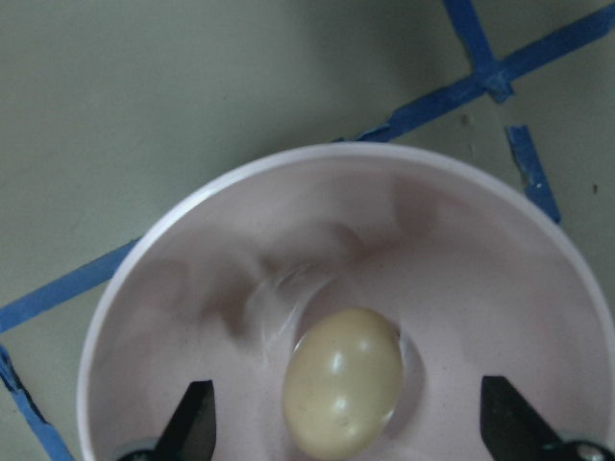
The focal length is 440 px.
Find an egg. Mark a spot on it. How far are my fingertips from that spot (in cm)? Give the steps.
Where the fingertips would meet: pixel (344, 391), depth ≈ 16.0 cm
Egg: pixel (343, 379), depth ≈ 15.4 cm
Ahead = object depth − fingertip depth = 15.4 − 16.0 = -0.6 cm
Right of the fingertips ≈ -0.1 cm
Down from the fingertips ≈ -0.6 cm
Total distance = √(ahead² + right² + down²) = √((-0.6)² + (-0.1)² + (-0.6)²) = 0.9 cm
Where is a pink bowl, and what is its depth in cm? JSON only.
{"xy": [433, 240], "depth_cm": 15.9}
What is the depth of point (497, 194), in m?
0.114
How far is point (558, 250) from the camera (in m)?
0.117
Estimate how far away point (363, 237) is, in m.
0.172
